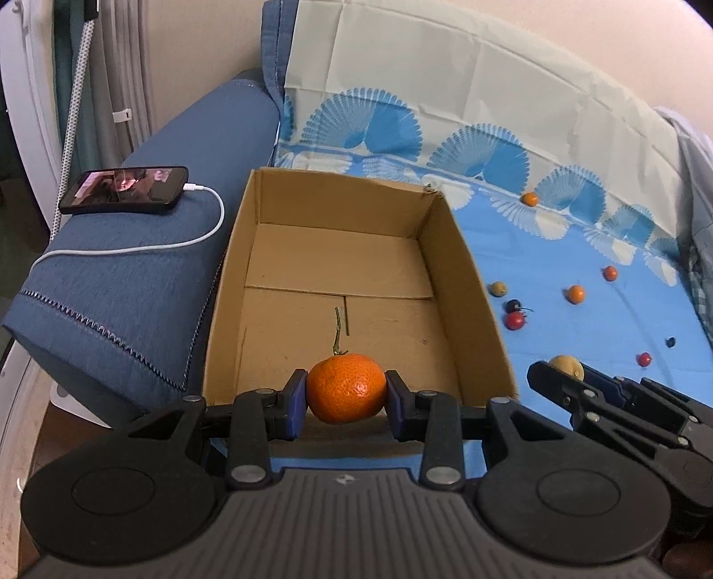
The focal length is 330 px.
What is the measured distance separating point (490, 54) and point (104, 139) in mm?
915

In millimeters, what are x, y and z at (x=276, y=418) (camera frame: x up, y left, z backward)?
(-37, 22, -96)

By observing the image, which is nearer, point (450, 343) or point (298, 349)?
point (298, 349)

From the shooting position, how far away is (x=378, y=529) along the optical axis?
4.5 cm

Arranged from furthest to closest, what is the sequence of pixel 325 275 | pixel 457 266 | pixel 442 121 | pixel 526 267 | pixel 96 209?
1. pixel 442 121
2. pixel 526 267
3. pixel 325 275
4. pixel 457 266
5. pixel 96 209

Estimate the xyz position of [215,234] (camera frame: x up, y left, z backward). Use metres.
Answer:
(0.073, 0.153, -0.357)

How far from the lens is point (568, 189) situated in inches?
27.78

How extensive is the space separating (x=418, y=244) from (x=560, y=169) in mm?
518

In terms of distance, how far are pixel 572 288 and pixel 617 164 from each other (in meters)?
0.47

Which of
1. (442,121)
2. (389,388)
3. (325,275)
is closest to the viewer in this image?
(389,388)

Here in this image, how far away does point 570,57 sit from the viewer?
491mm

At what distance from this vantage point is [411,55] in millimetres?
546

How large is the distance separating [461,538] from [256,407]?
0.07 m

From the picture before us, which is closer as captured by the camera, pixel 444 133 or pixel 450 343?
pixel 450 343

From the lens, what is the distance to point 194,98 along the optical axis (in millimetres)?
778

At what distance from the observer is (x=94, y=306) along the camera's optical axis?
221 mm

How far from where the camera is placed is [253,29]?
24.70 inches

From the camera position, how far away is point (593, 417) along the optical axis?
0.11 m

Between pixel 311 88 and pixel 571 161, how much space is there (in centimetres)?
66.1

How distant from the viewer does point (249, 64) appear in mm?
708

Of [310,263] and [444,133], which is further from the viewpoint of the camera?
[444,133]

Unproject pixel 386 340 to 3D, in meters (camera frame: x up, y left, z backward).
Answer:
(-0.053, -0.048, -0.408)

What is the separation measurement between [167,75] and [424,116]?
75.4 centimetres
